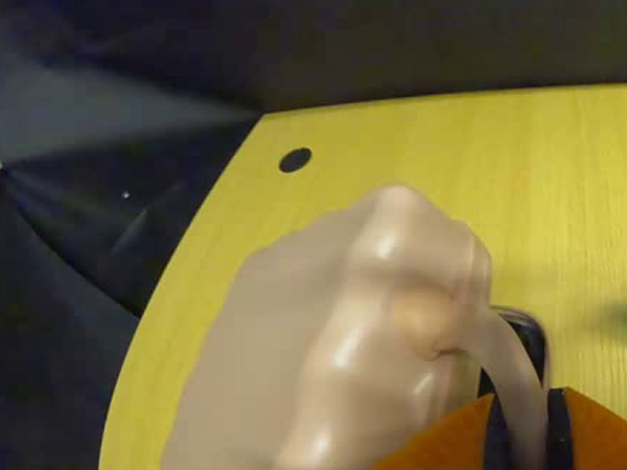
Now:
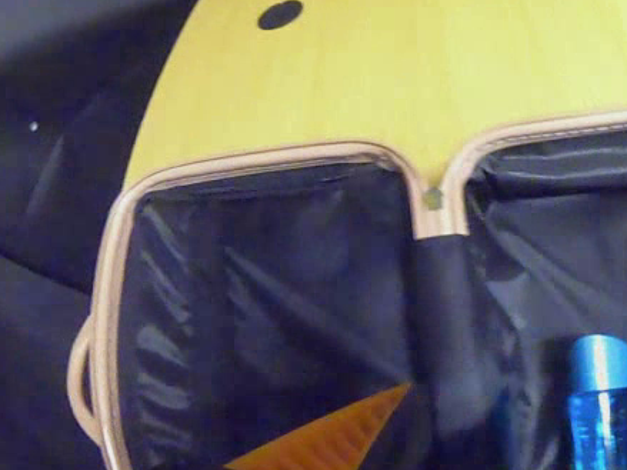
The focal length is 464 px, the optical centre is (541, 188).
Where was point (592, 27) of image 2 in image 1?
[508, 199]
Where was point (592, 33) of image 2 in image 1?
[504, 204]
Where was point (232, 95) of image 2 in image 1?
[249, 213]
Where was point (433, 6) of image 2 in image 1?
[396, 167]
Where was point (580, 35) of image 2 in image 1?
[494, 205]
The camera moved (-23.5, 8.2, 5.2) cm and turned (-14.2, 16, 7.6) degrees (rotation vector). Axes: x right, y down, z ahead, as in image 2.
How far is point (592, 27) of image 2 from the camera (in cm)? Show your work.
In image 1: (508, 199)
Lens distortion: too large to triangulate
Depth ≈ 42.9 cm
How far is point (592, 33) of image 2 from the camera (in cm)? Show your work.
In image 1: (504, 204)
Lens distortion: too large to triangulate
Depth ≈ 42.5 cm
